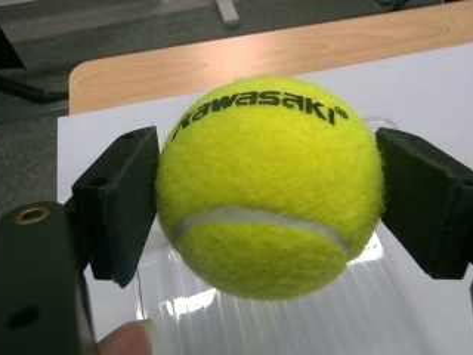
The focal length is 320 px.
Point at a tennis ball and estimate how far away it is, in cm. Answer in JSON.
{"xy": [269, 175], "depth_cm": 7.9}
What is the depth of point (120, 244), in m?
0.080
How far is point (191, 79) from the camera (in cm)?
34.9
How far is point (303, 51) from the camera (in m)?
0.374
